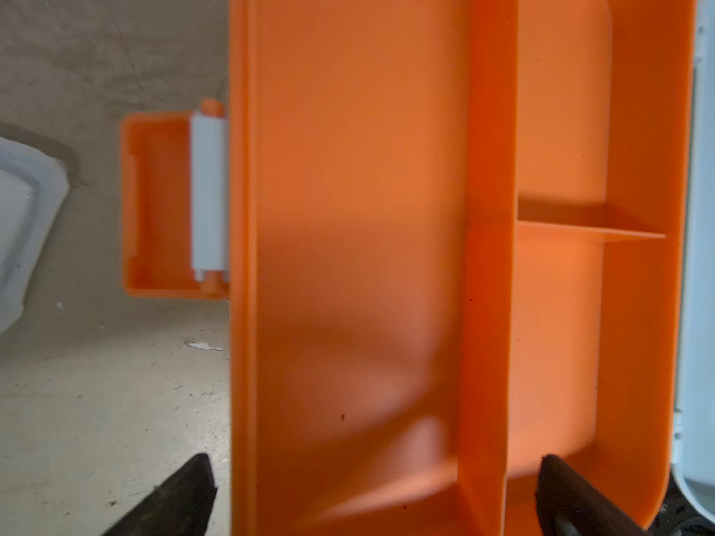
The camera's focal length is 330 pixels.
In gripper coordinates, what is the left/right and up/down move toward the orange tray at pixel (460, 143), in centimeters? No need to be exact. 3 to the right / 8 up
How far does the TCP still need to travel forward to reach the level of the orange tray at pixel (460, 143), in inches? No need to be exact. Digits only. 2
